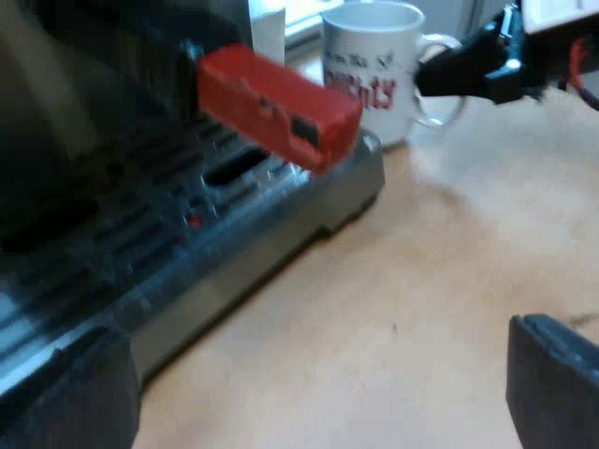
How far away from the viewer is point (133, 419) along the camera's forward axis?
120 mm

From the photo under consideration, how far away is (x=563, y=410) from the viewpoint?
9.4 cm

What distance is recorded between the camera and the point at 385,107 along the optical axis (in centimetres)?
46.7

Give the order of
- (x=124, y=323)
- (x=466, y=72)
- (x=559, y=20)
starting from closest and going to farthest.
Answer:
(x=124, y=323), (x=559, y=20), (x=466, y=72)

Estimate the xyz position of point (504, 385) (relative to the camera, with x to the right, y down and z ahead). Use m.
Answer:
(0.113, 0.084, 0.325)

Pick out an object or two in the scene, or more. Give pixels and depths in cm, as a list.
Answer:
- espresso machine [75, 122]: 35.2 cm
- table [441, 281]: 38.4 cm

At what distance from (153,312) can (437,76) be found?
0.928ft

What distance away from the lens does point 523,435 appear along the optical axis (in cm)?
11.2

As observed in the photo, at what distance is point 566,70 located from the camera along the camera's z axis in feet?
1.209

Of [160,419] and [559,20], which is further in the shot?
[559,20]

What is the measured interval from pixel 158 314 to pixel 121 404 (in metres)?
0.175

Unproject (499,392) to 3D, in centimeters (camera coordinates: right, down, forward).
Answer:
(10.8, 8.7, 32.2)

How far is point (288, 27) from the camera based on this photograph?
59.9 cm

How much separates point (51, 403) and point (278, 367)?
240 mm

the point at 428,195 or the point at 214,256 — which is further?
the point at 428,195

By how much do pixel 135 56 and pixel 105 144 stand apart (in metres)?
0.218

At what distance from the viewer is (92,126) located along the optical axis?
0.363m

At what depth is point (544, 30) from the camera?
0.352 metres
